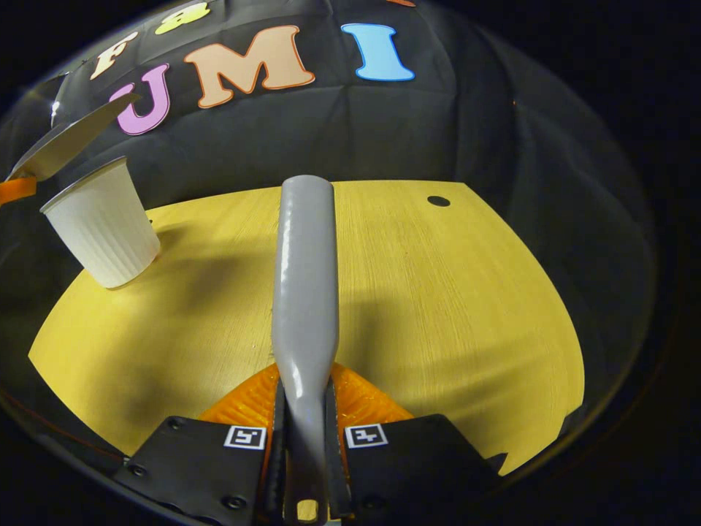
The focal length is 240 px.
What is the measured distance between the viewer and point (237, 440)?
50mm

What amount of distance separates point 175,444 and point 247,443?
0.025m

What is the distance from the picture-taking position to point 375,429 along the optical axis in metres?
0.064

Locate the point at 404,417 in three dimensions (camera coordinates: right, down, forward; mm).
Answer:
(27, 71, 80)

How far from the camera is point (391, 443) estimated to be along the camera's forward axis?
5.7 centimetres

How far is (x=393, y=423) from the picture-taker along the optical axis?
68 mm

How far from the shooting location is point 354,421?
7.7cm

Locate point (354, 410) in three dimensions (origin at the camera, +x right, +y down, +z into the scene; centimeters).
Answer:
(0.5, 7.1, 8.5)

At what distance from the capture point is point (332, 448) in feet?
0.191

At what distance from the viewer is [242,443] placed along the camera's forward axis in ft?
0.160

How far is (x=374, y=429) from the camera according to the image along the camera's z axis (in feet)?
0.211

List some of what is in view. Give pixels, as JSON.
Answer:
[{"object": "small broom", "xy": [304, 292]}, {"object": "dustpan", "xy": [67, 142]}, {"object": "garbage bin", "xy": [103, 223]}, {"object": "yellow wood-grain counter", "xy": [458, 315]}]

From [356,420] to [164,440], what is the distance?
0.246 ft
